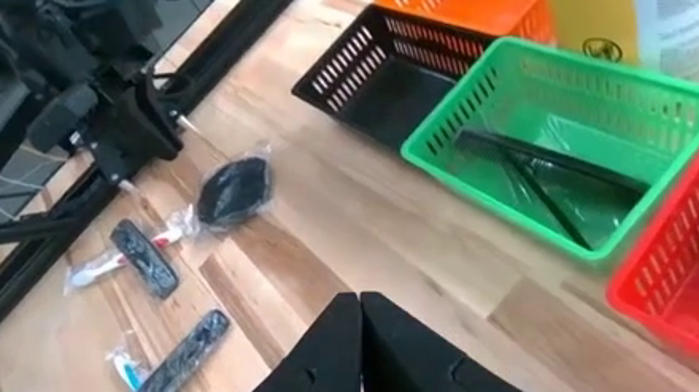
estimated depth of the surface at (591, 234): 33 cm
which nearer the surface at (259, 359) or the surface at (231, 246): the surface at (259, 359)
point-to-point distance the surface at (415, 169)–the surface at (231, 246): 19 cm
the surface at (415, 169) depth from viewpoint: 42 cm
the surface at (253, 273) vs the surface at (604, 170) closest: the surface at (604, 170)
range to the surface at (121, 211): 61 cm
